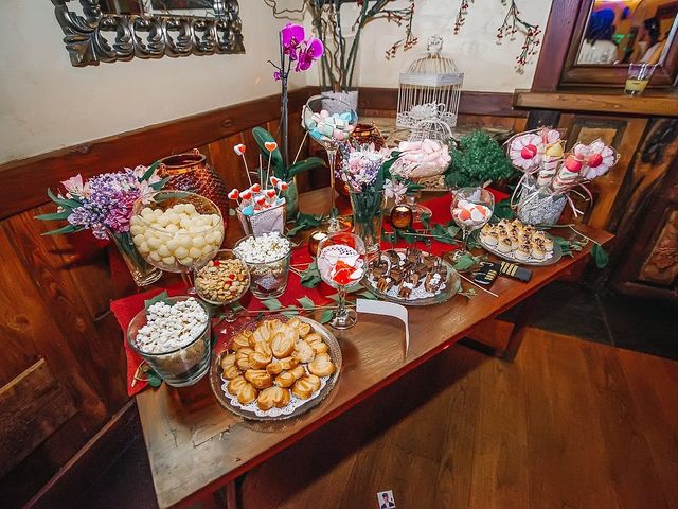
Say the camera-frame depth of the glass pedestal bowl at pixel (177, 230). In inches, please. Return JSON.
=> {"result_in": 38.7}
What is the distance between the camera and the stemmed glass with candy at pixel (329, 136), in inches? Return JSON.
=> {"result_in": 49.1}
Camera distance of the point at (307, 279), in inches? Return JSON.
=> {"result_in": 44.8}
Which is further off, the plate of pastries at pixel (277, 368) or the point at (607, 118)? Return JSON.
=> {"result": "point at (607, 118)"}
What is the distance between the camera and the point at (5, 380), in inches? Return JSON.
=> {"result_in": 43.7}
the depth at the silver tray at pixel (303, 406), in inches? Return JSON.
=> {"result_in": 31.8}
